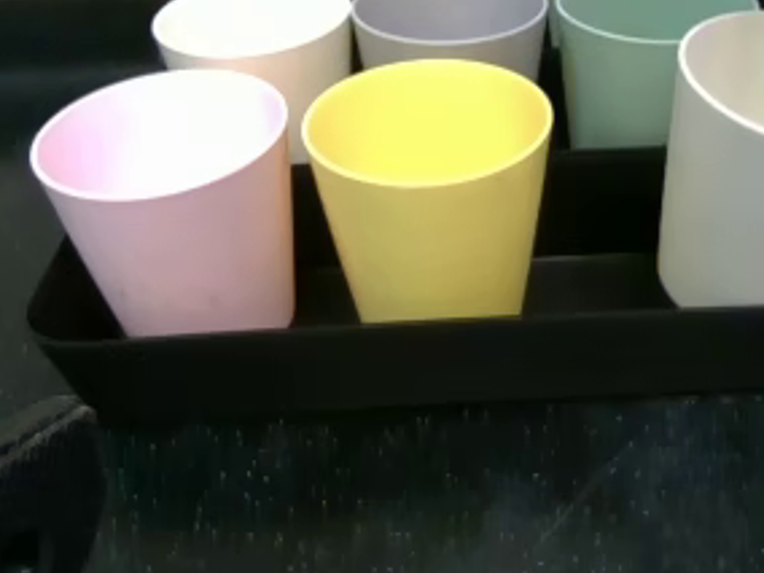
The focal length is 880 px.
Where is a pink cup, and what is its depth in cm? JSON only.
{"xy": [157, 157], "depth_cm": 29.9}
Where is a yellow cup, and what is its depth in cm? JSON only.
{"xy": [426, 130], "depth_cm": 30.2}
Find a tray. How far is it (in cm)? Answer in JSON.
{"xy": [601, 342], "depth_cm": 26.9}
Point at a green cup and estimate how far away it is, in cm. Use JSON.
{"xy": [630, 9], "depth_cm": 38.2}
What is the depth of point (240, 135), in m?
0.298
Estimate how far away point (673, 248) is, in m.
0.286
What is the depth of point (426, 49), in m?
0.319
